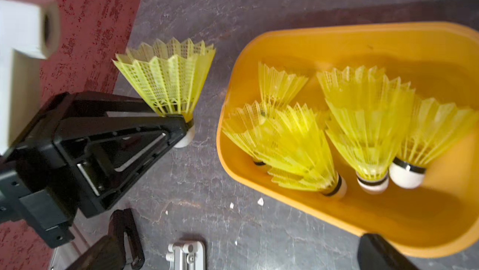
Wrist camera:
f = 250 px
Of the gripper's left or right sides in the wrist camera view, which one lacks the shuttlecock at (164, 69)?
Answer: Right.
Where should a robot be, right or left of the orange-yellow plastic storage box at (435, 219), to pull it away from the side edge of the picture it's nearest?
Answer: Left.
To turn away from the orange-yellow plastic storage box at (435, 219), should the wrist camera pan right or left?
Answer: Left.
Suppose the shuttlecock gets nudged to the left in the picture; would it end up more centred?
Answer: No.
